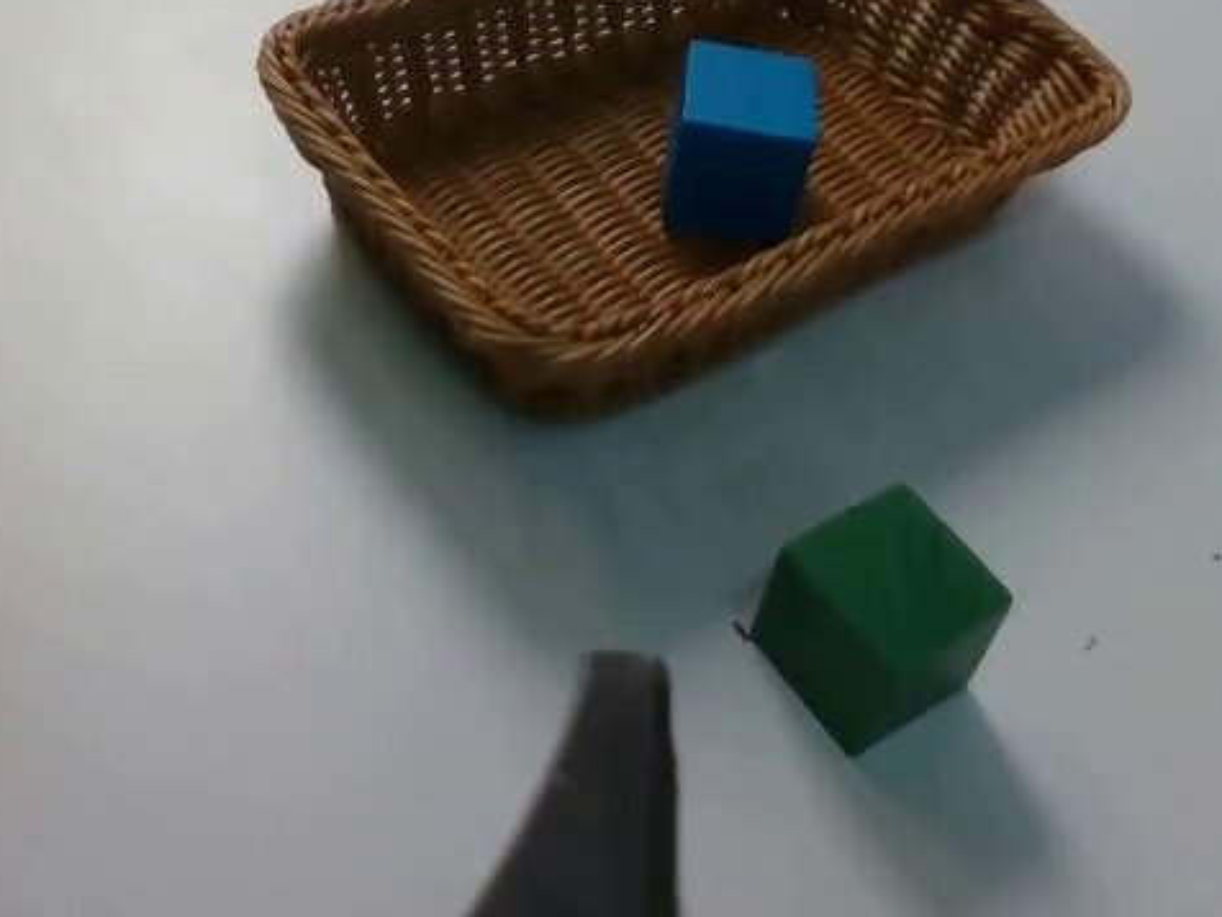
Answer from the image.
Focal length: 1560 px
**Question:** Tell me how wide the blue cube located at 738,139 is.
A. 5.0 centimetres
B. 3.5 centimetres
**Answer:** A. 5.0 centimetres

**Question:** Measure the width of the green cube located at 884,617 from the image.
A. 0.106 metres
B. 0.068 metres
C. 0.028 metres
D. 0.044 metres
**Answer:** B. 0.068 metres

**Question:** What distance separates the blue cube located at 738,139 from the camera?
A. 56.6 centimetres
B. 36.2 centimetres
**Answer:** A. 56.6 centimetres

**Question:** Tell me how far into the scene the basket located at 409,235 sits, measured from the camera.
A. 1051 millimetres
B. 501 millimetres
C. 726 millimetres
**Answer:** B. 501 millimetres

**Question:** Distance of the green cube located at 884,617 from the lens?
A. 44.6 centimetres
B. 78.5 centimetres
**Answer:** A. 44.6 centimetres

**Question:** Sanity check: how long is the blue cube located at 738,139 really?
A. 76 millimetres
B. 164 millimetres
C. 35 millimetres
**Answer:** A. 76 millimetres

